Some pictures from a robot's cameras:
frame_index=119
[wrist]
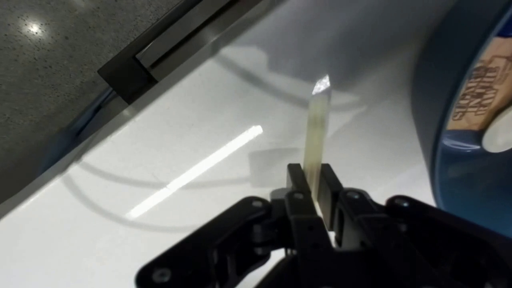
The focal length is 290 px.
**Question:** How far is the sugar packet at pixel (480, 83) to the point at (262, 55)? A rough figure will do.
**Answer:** about 5 inches

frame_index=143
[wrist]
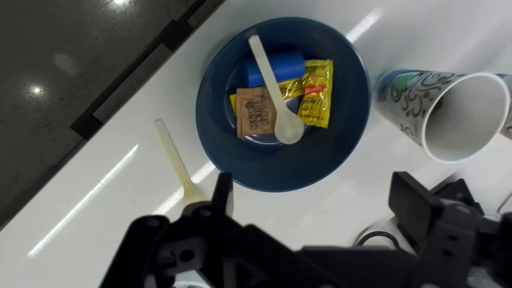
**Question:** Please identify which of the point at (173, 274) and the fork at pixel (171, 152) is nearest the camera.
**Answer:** the point at (173, 274)

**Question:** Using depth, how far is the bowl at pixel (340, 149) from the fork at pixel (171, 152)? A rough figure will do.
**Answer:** about 8 inches

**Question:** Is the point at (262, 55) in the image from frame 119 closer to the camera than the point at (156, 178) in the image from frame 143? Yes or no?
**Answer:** yes

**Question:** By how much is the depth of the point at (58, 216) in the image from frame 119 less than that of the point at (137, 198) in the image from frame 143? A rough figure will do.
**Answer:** 7 inches

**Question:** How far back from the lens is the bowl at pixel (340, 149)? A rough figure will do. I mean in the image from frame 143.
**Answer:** about 13 inches

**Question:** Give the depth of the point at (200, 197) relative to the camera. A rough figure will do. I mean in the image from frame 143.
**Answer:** about 15 inches

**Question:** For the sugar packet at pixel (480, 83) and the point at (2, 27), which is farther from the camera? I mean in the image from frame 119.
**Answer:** the point at (2, 27)

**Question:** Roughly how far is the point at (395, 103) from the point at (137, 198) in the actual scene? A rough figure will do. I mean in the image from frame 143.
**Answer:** about 13 inches

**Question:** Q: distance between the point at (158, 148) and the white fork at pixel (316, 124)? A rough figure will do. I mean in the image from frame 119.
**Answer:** about 4 inches

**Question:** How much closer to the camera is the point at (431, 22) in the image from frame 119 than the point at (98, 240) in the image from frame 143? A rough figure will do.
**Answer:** 9 inches

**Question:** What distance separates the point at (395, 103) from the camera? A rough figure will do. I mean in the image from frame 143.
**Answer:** about 12 inches

